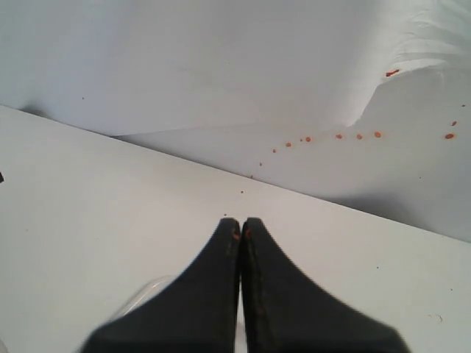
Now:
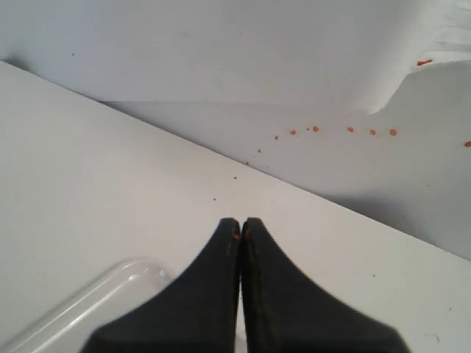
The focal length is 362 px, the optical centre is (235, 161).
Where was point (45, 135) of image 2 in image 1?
[66, 175]
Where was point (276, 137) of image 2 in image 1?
[274, 151]
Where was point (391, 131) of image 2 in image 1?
[375, 134]
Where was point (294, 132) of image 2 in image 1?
[289, 144]
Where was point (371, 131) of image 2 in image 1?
[357, 136]
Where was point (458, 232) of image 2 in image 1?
[454, 218]
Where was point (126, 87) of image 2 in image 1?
[133, 121]
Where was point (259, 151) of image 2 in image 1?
[261, 164]
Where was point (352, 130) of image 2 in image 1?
[340, 137]
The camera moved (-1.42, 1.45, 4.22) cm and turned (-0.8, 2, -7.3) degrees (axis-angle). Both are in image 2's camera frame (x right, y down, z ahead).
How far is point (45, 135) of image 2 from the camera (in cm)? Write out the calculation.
In image 1: (66, 175)
Lens distortion: small
Without the rotation = (66, 175) rotated by (0.8, -2, 7.3) degrees = (50, 147)
Disparity in y = 147 - 135 = 12 px
Pixels from centre = 147 - 161 = -14 px
Depth = (focal length * move down - pixels from centre * move ahead) / disparity = (362 * 1.45 - (-14) * 4.22) / 12 = (524.9 - (-59.08)) / 12 = 583.98 / 12 = 48.7 cm
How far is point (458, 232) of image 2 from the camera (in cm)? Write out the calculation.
In image 1: (454, 218)
Lens distortion: small
Without the rotation = (454, 218) rotated by (0.8, -2, 7.3) degrees = (428, 238)
Disparity in x = 428 - 458 = -30 px
Pixels from centre = 428 - 235 = 193 px
Depth = (focal length * move right - pixels from centre * move ahead) / disparity = (362 * (-1.42) - 193 * 4.22) / (-30) = (-514.04 - 814.46) / (-30) = -1328.5 / (-30) = 44.3 cm
